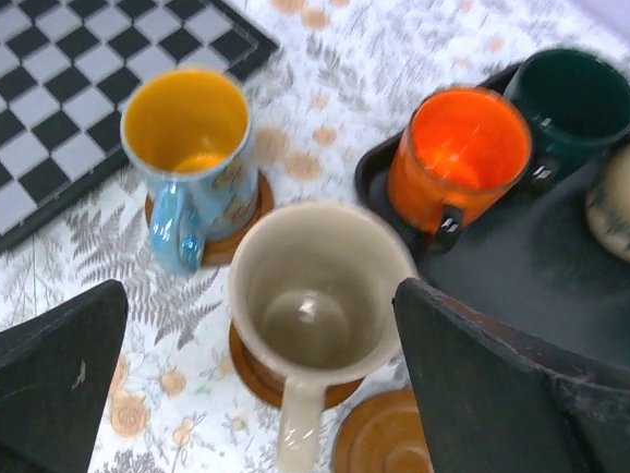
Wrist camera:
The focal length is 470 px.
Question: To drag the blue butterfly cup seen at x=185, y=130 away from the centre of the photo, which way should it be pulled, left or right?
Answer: left

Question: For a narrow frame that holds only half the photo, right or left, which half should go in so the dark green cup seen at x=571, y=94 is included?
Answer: right

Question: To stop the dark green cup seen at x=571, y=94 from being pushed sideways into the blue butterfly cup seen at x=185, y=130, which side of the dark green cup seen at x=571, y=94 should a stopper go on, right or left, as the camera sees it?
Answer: left

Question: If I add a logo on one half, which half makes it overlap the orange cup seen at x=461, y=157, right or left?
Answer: right

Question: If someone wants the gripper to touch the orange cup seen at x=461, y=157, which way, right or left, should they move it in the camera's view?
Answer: right

